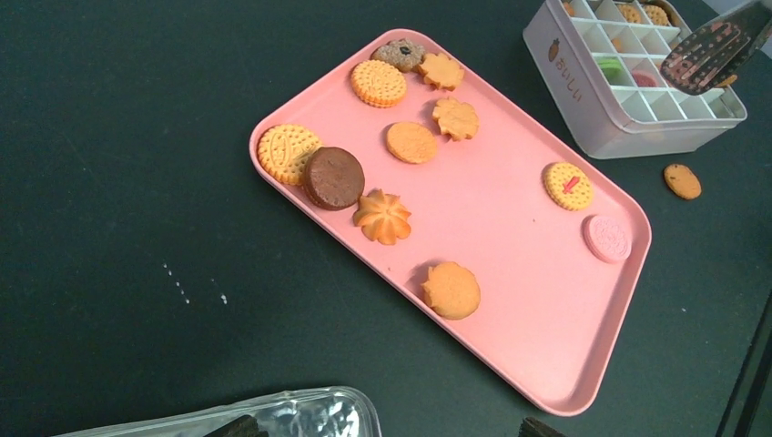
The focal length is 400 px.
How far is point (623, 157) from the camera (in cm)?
40.6
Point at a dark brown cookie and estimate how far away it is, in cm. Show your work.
Pixel: (333, 175)
Edges: (334, 147), (334, 209)
Span in pixels = 209 − 147 = 62 px
Physical span ≈ 4.4 cm
Distance from the camera = focal length × physical span ÷ span in pixels = 400 × 4.4 ÷ 62 = 28.4 cm
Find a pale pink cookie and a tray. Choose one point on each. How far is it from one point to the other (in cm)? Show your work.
Pale pink cookie: pixel (606, 240), depth ≈ 34.0 cm
Tray: pixel (489, 223), depth ≈ 31.9 cm
Offset across the image ≈ 10.8 cm
Depth offset = 34.0 − 31.9 = 2.1 cm
Straight-line distance = √(offset across the image² + depth offset²) = √(10.8² + 2.1²) = 11.0 cm
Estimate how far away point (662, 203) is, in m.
0.393
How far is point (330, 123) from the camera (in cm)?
31.5
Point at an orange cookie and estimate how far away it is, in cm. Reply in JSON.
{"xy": [411, 141], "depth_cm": 32.1}
